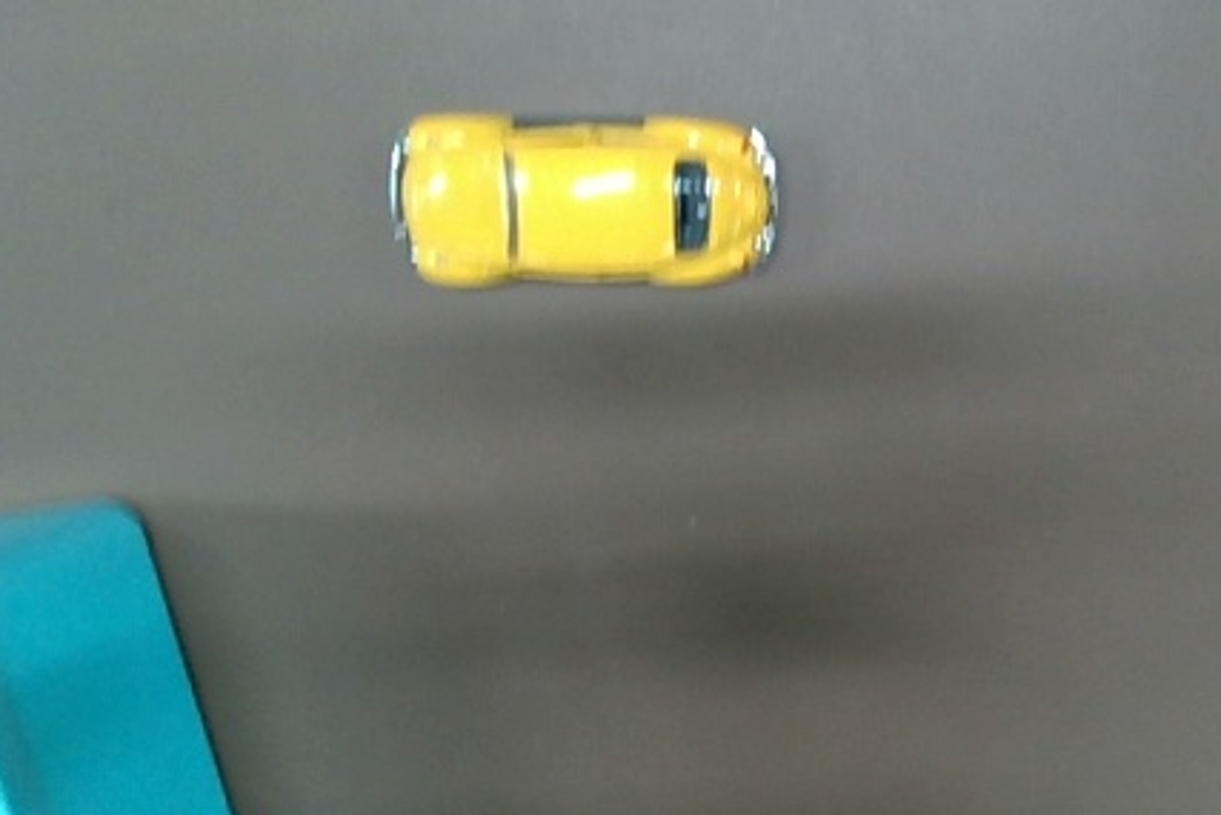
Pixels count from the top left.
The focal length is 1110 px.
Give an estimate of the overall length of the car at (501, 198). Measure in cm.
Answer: Roughly 11.1 centimeters.
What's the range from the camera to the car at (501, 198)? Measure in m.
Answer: Roughly 0.304 meters.
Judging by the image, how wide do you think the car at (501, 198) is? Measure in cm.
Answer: Roughly 4.6 centimeters.
